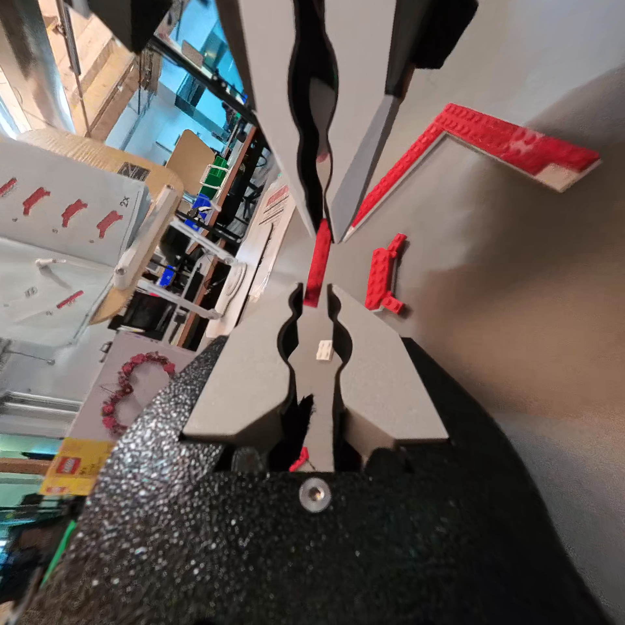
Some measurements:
Kindly provide the distance between the thin red lego plate at (318,267) and the grey tabletop at (507,338). In inches, please. Answer in JSON.
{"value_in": 3.7}

Checking: how far is the spot at pixel (527,604) from my camera right now? In inches, please. Answer in JSON.
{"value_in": 1.5}

I want to know how far the small white lego plate at (324,350) is from the camera. In inches, please. Answer in JSON.
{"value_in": 8.4}

